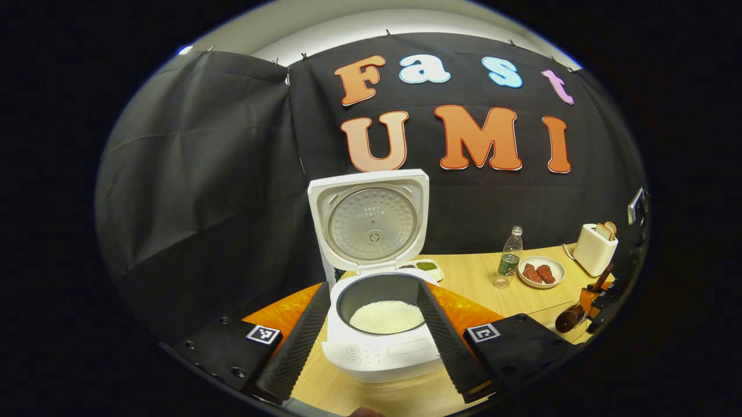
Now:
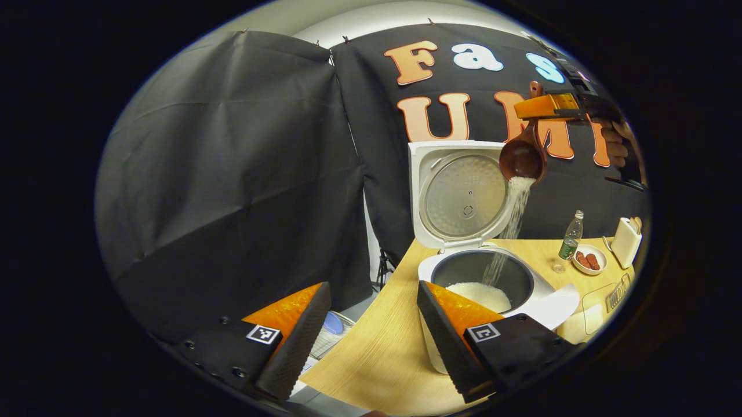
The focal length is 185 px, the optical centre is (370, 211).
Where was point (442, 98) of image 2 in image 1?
[381, 118]
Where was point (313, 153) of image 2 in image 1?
[260, 178]
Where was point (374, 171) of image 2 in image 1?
hidden
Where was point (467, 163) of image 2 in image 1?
[364, 195]
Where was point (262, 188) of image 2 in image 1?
[214, 214]
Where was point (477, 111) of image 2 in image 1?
[416, 129]
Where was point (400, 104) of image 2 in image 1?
[343, 126]
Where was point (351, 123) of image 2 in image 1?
[300, 145]
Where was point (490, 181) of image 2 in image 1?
[393, 210]
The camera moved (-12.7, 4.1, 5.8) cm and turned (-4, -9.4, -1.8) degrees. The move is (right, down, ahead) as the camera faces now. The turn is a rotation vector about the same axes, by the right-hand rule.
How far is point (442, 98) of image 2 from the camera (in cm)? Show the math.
Same point in image 1: (381, 118)
Lens distortion: too large to triangulate
Depth by eye ≈ 61.8 cm
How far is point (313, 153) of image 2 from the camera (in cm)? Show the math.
Same point in image 1: (260, 178)
Lens distortion: too large to triangulate
Depth by eye ≈ 68.8 cm
